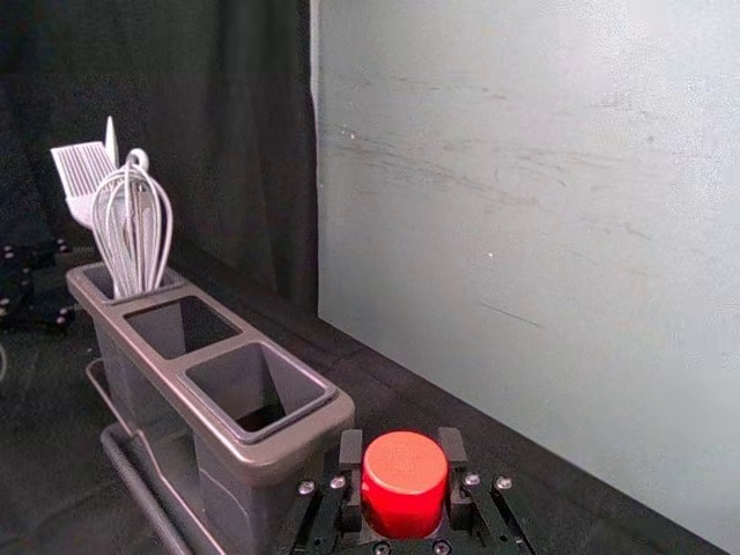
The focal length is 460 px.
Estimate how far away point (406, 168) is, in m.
0.80
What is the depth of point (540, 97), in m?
0.62
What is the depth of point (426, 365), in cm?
90.5
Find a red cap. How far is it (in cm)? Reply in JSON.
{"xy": [405, 465], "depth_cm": 14.1}
